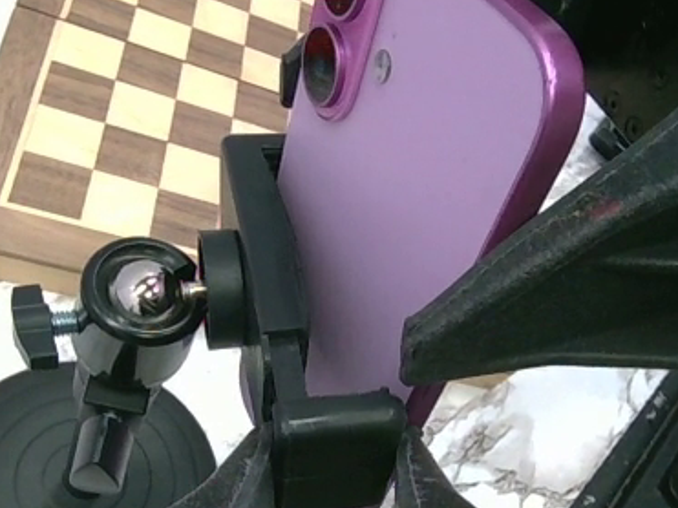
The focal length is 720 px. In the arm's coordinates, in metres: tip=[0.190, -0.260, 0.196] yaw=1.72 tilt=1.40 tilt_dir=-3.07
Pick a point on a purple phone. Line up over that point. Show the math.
Purple phone: pixel (419, 152)
Going straight down, the gripper lands at: (337, 451)
Gap right in the picture ≈ -0.006 m, after correcting for the viewing angle (in raw pixels, the point is right of the landing spot)
Gap up in the picture ≈ 0.035 m
Picture right, in the arm's axes = (cos(yaw), sin(yaw)) = (cos(1.72), sin(1.72)) = (-0.149, 0.989)
Picture up, in the arm's axes = (-sin(yaw), cos(yaw)) = (-0.989, -0.149)
Move = gap right × picture right + gap up × picture up = -0.006 × (-0.149, 0.989) + 0.035 × (-0.989, -0.149) = (-0.034, -0.011) m
Target = tip + move = (0.190, -0.260) + (-0.034, -0.011) = (0.156, -0.271) m
Length of the move = √((-0.034)² + (-0.011)²) = 0.036 m
Lined up before moving (within 0.02 m)? 0.036 ≥ 0.02, so no
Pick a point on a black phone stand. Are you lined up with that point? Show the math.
Black phone stand: pixel (258, 280)
Going straight down, the gripper lands at: (337, 451)
Gap right in the picture ≈ -0.022 m
Gap up in the picture ≈ 0.031 m
Picture right, in the arm's axes = (cos(yaw), sin(yaw)) = (cos(1.72), sin(1.72)) = (-0.149, 0.989)
Picture up, in the arm's axes = (-sin(yaw), cos(yaw)) = (-0.989, -0.149)
Move = gap right × picture right + gap up × picture up = -0.022 × (-0.149, 0.989) + 0.031 × (-0.989, -0.149) = (-0.027, -0.026) m
Target = tip + move = (0.190, -0.260) + (-0.027, -0.026) = (0.163, -0.286) m
Length of the move = √((-0.027)² + (-0.026)²) = 0.037 m
Lined up (within 0.02 m)? 0.037 ≥ 0.02, so no
